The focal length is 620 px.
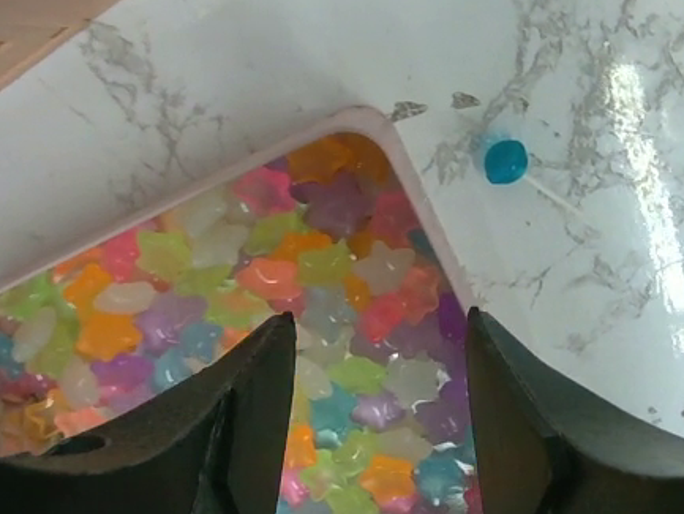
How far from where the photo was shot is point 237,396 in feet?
0.310

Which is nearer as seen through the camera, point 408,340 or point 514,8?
point 514,8

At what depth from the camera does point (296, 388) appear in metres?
0.228

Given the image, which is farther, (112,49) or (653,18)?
(112,49)

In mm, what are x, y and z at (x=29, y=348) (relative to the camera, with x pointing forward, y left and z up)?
(228, 111, -33)

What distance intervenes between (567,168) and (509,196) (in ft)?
0.071

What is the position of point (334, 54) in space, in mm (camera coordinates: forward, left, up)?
(202, 2, 66)

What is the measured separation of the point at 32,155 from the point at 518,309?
18.2 cm

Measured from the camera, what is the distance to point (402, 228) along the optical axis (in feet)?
0.656

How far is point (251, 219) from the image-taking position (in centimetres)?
20.3

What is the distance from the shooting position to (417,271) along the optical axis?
205 mm

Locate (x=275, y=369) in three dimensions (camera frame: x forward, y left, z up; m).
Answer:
(0.123, 0.013, -0.022)

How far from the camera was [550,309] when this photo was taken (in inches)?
8.74

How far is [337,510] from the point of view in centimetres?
25.1

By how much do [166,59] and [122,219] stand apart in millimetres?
57

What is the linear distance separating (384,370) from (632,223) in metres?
0.102

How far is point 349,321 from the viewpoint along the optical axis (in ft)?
0.704

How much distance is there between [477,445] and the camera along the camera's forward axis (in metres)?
0.125

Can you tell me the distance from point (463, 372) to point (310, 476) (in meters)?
0.075

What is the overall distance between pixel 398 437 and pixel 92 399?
0.378 ft
